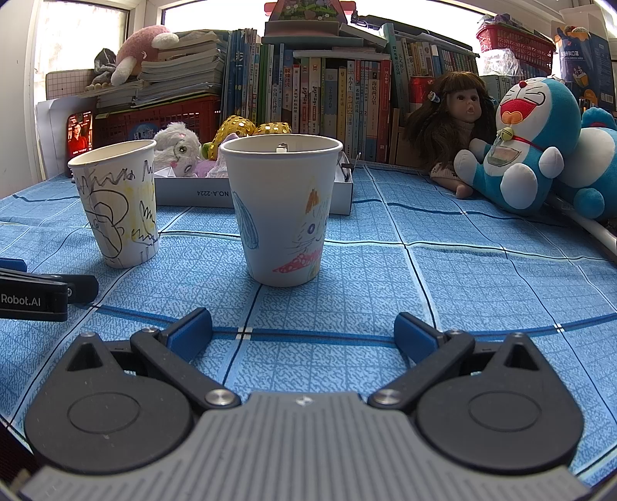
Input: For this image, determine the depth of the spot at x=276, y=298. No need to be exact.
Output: approximately 17 centimeters
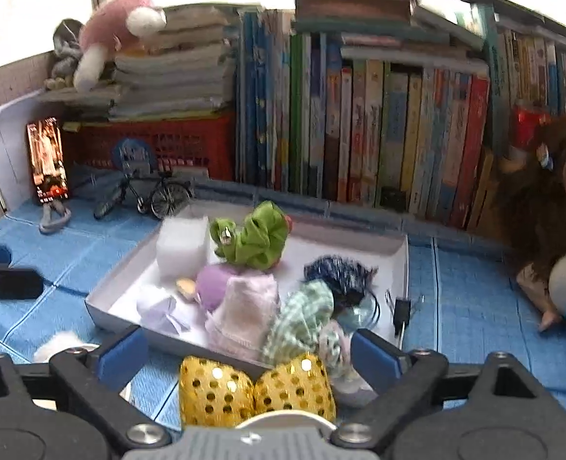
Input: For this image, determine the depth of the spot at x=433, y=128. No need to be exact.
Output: approximately 46 centimeters
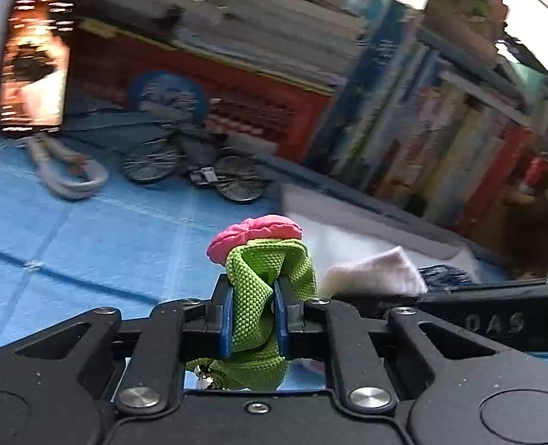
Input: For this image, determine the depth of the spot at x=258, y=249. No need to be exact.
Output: approximately 14 centimeters
